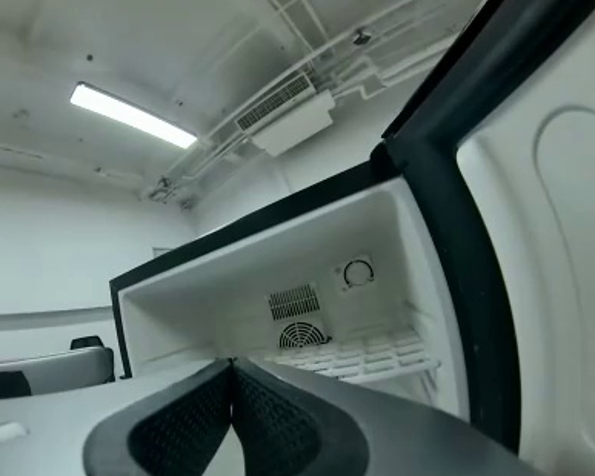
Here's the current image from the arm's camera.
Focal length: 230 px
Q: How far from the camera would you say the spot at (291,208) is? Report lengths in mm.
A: The depth is 204 mm.
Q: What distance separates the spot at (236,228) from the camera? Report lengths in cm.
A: 21.8 cm from the camera.
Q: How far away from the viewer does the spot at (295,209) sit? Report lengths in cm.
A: Estimated at 20.2 cm.
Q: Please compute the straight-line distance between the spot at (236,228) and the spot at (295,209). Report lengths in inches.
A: The distance is about 2.4 in.
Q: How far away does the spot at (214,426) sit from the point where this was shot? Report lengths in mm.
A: Somewhere near 79 mm.
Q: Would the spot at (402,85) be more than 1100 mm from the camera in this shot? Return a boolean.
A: true
